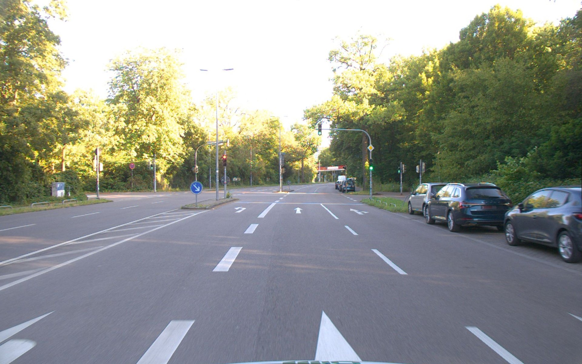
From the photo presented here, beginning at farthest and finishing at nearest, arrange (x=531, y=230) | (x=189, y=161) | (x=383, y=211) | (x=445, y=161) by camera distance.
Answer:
1. (x=189, y=161)
2. (x=445, y=161)
3. (x=383, y=211)
4. (x=531, y=230)

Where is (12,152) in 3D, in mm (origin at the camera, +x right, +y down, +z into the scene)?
(-17110, -1550, 29584)

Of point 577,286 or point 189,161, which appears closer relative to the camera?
point 577,286

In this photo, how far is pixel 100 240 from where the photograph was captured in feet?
40.0

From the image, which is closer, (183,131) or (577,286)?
(577,286)

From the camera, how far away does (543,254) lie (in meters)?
10.7

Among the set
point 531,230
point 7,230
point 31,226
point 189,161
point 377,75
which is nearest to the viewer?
point 531,230

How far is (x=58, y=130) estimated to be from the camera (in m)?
31.4

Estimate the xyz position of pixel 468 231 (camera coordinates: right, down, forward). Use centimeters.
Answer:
(550, 159, 1556)

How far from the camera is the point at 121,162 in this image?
51.7m

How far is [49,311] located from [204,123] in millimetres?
72930

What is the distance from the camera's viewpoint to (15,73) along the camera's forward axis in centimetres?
2630

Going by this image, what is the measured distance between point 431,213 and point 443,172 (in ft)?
46.2

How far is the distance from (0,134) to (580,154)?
3105cm

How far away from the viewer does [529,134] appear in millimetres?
30945

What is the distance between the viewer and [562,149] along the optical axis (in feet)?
70.7

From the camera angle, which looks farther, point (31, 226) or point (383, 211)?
point (383, 211)

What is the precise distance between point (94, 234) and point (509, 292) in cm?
1079

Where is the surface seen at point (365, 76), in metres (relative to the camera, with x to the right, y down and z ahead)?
(7.59, -10.57, 53.20)

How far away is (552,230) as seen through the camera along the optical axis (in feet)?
34.5

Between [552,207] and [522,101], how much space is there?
852 inches

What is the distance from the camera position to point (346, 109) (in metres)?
55.3

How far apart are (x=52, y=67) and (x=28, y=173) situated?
6.44m
